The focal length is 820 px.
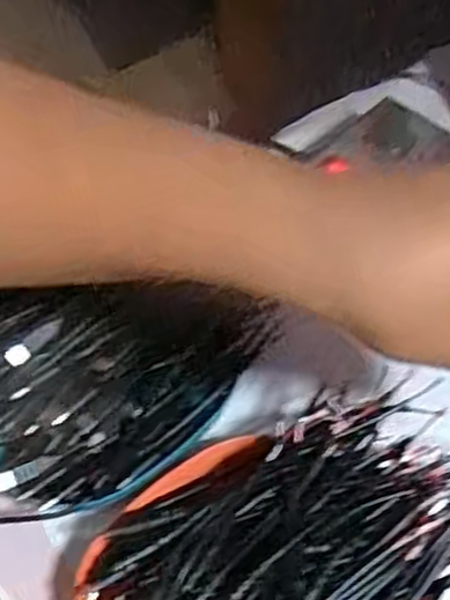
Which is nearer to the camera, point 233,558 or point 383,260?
point 383,260

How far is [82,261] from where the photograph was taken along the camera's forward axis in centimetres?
25.5

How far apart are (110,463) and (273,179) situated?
18.2 cm

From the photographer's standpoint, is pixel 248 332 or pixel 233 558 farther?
pixel 248 332

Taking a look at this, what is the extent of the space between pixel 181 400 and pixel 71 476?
6.3 centimetres

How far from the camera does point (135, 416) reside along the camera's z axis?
0.38m

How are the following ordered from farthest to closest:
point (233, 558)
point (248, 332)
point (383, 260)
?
point (248, 332) > point (233, 558) > point (383, 260)

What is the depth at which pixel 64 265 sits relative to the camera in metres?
0.26

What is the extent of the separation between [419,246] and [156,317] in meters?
0.19

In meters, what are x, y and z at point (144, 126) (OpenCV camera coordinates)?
(-0.023, -0.048, 0.253)

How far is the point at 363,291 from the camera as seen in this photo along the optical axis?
0.807 feet

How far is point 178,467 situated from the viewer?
375 mm

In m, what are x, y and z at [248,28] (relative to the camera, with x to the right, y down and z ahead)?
(0.023, -0.246, 0.831)

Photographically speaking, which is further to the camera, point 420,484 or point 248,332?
point 248,332

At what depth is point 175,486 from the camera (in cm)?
37.2

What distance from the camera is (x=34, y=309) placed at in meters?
0.40

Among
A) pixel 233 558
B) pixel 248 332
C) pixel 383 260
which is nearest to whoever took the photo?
pixel 383 260

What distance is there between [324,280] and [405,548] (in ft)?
0.47

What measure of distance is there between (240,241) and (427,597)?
7.15 inches

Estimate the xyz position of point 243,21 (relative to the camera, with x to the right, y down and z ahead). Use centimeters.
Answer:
(1.9, -25.3, 83.5)

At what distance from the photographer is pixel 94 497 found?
0.37 meters

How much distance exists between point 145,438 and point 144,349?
0.149ft

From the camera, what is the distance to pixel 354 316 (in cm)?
24.9
